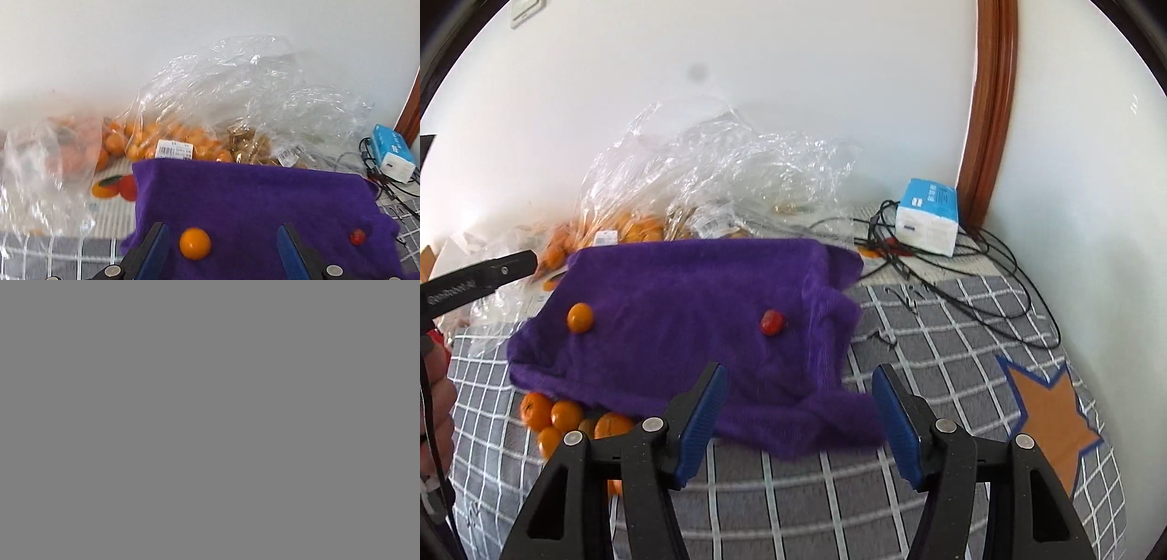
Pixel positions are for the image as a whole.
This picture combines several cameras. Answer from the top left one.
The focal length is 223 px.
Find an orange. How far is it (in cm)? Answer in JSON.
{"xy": [194, 243], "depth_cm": 22.1}
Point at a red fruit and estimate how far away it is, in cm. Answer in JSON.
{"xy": [356, 237], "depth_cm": 25.7}
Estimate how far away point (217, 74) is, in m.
0.323
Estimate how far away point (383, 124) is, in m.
0.502
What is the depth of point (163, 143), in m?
0.326
